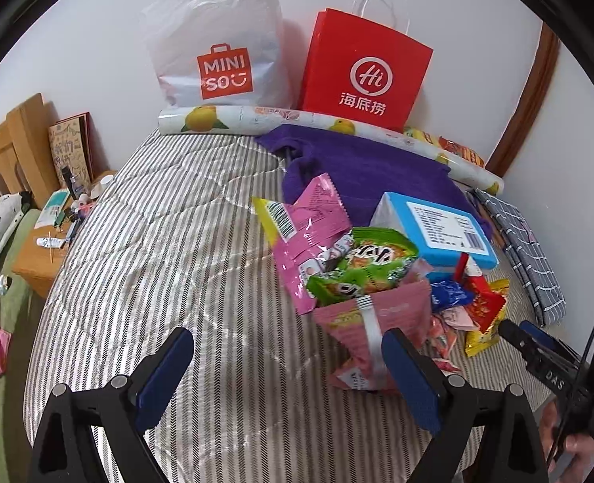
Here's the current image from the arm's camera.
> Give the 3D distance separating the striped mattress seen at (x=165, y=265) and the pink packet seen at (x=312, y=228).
13.9 cm
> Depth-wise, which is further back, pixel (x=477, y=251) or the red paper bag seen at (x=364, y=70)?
the red paper bag seen at (x=364, y=70)
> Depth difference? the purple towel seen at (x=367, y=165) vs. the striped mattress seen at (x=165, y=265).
20.3 cm
